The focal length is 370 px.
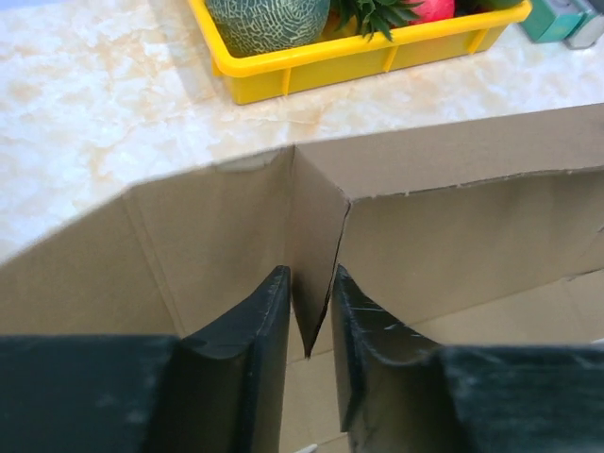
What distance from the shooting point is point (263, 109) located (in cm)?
37.5

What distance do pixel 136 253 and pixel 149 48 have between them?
328 mm

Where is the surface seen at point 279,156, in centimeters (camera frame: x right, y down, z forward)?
(-1.1, -2.8, 14.7)

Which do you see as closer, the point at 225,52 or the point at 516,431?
the point at 516,431

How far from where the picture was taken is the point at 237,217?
15.6 centimetres

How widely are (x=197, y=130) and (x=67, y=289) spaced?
24.5 cm

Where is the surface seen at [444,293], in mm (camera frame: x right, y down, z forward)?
(99, 48, 266)

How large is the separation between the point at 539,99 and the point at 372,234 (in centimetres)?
38.1

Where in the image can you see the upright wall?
(472, 217)

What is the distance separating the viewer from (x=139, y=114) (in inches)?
13.77

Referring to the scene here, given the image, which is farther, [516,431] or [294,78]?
[294,78]

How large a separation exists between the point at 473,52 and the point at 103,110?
1.382 ft

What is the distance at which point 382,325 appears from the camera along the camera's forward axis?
0.09 metres

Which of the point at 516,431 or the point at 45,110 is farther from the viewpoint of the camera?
the point at 45,110

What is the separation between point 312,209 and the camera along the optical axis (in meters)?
0.13

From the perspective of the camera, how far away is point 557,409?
0.03 m

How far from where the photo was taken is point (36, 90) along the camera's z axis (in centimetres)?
34.5

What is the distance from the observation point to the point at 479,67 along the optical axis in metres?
0.46
